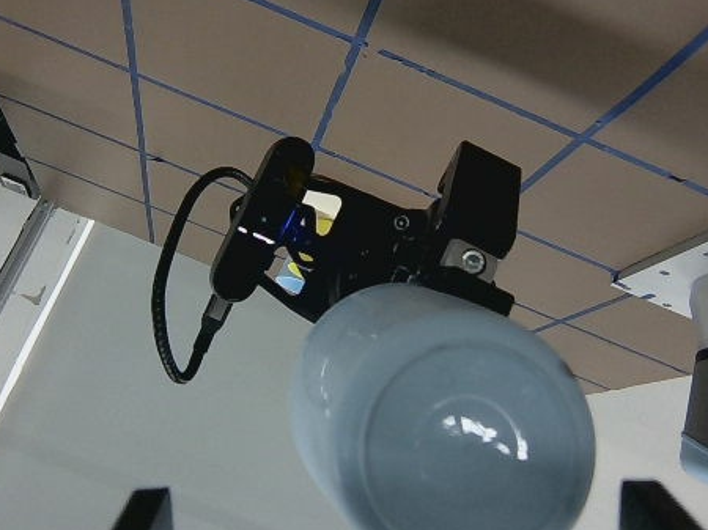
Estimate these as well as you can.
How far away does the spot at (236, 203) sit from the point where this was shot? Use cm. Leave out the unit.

37.7

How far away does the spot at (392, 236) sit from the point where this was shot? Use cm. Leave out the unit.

34.0

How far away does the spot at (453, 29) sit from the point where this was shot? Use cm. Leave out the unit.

62.8

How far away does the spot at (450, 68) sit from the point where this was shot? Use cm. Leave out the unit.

68.1

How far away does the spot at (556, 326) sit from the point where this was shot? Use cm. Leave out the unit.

122.8

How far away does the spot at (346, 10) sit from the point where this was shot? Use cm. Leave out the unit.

65.0

